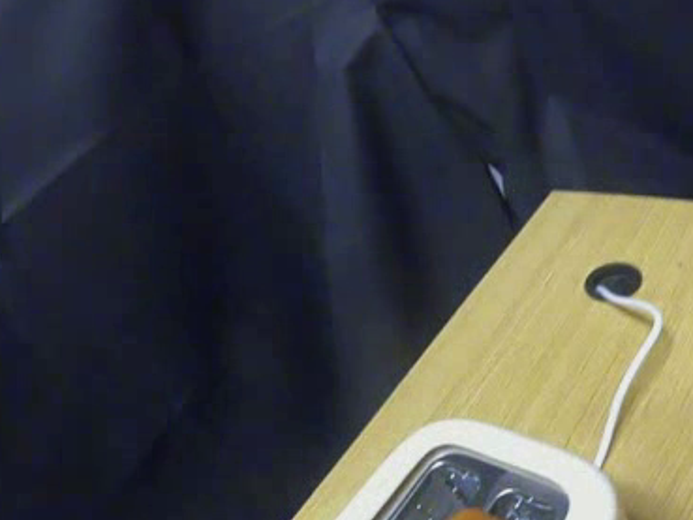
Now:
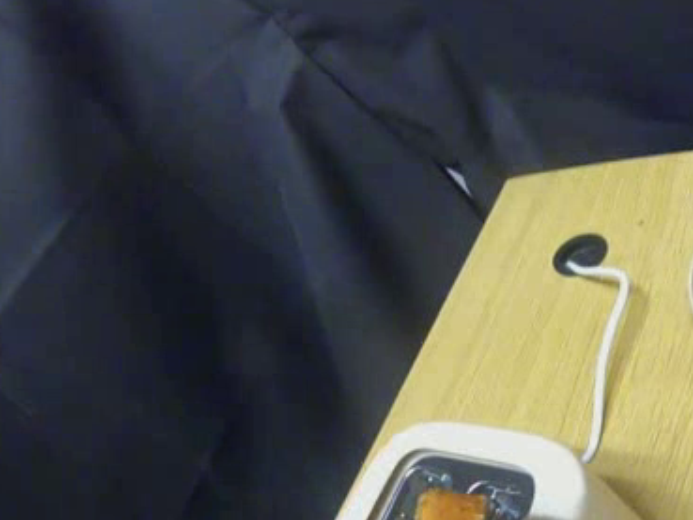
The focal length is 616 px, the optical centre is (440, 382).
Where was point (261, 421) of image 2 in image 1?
[244, 378]
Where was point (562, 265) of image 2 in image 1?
[593, 289]
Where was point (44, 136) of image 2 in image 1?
[106, 49]
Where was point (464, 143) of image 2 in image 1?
[515, 146]
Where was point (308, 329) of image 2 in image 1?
[313, 296]
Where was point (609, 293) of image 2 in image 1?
[638, 327]
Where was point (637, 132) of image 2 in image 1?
[690, 173]
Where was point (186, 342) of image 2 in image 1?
[191, 286]
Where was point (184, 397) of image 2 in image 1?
[175, 340]
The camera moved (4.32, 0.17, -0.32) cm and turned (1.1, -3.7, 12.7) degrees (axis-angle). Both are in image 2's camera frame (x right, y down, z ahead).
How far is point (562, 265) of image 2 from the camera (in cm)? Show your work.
Match in image 1: (593, 289)
Lens distortion: too large to triangulate
Estimated depth ≈ 56.5 cm
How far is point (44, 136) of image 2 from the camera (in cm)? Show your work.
Match in image 1: (106, 49)
Lens distortion: too large to triangulate
Estimated depth ≈ 63.2 cm
